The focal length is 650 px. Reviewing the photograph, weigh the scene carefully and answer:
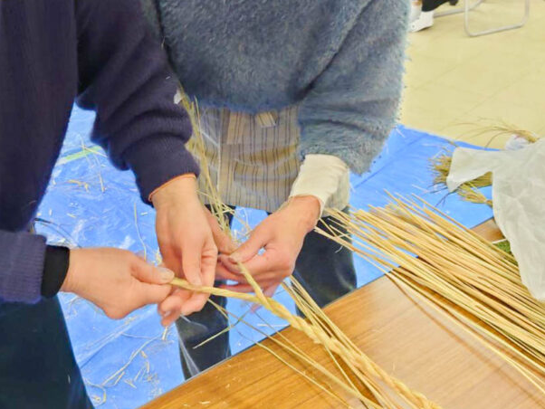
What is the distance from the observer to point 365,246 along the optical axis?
125 cm

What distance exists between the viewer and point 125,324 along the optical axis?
214 cm

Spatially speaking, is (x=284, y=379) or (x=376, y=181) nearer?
(x=284, y=379)

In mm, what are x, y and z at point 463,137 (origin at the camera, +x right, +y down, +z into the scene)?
(967, -345, 3405)

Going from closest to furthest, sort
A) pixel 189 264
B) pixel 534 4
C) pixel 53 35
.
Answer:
pixel 53 35, pixel 189 264, pixel 534 4

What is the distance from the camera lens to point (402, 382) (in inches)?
36.5

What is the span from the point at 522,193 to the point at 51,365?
0.94 meters

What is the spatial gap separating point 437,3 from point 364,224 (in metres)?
4.06

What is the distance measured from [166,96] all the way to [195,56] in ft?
0.51

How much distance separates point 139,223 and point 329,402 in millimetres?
1742

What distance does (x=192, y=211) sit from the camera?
1113 millimetres

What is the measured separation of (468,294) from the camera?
1.12 m

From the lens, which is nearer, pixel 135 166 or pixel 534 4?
pixel 135 166

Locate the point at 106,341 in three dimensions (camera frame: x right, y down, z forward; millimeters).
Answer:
(-538, 444, 2067)

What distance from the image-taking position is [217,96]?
1329 millimetres

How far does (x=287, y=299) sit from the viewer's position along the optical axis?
1.89 m

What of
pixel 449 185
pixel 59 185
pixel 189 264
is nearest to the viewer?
pixel 189 264

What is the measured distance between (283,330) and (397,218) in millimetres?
385

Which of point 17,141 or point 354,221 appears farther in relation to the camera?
point 354,221

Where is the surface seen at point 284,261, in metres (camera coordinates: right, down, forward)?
(0.02, 0.10, 1.20)

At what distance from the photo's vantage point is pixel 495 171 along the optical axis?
1.38m

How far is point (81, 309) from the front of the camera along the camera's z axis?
2171 mm

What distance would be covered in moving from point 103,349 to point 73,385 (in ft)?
2.85
